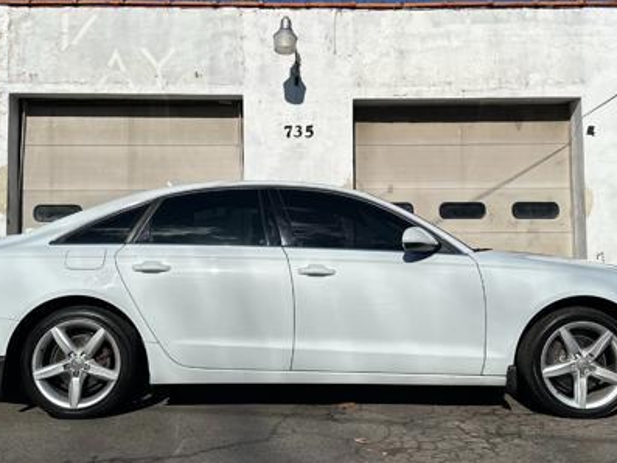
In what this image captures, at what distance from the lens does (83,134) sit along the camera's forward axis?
1134 centimetres

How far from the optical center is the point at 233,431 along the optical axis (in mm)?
4759

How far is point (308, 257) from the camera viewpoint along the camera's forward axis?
4943mm

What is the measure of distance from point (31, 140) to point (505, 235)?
24.1 feet

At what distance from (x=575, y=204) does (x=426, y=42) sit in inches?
132

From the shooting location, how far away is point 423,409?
5267mm

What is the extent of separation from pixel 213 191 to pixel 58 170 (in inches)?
270

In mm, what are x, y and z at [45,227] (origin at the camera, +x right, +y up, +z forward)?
(-1811, 28, 5155)

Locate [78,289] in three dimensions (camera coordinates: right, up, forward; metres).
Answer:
(-1.50, -0.38, 4.90)

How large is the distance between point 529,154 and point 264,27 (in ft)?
14.7

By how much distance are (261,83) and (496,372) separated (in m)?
7.07

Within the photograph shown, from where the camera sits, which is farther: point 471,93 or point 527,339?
point 471,93

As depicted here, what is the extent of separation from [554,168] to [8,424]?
29.9 ft

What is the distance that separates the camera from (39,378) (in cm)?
490

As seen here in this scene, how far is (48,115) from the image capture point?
1131 centimetres

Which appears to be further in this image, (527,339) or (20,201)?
(20,201)

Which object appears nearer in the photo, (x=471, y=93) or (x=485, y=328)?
(x=485, y=328)

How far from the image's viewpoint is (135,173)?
1131cm

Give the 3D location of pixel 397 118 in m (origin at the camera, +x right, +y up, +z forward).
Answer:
(1.37, 1.75, 11.56)

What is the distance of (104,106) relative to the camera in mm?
11371

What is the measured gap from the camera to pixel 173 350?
4899 mm
